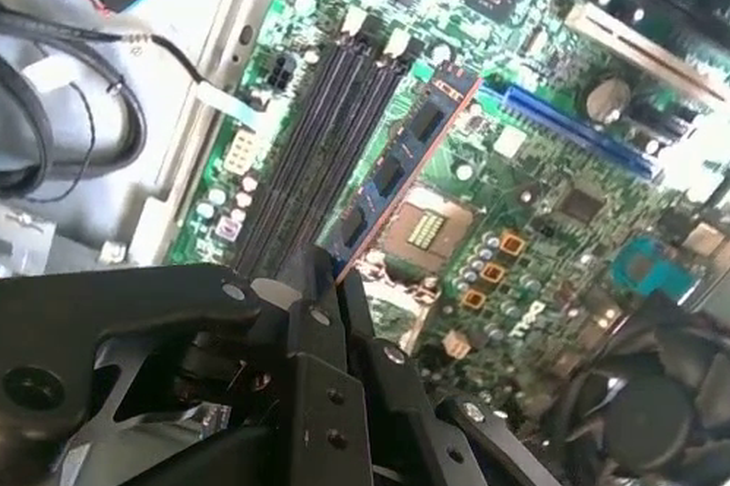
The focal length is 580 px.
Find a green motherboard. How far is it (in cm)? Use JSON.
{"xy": [613, 113], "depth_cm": 27.3}
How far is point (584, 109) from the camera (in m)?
0.28
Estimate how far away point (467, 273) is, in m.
0.31
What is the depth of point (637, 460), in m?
0.25
